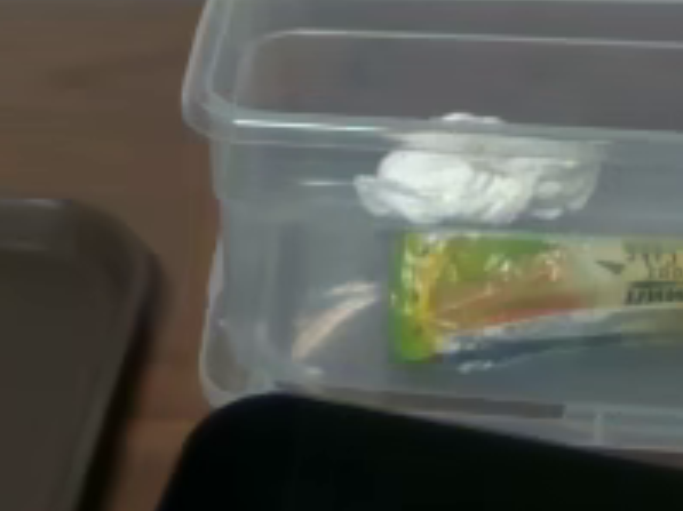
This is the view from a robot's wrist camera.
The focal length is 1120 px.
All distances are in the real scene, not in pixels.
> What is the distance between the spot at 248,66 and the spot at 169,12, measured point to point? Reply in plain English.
9.6 inches
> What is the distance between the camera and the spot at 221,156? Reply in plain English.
The camera is 11.6 inches from the spot at 221,156.
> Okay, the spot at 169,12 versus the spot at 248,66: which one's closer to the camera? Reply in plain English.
I'd say the spot at 248,66.
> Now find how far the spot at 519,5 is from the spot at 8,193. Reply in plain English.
Around 7.8 inches, point to point.
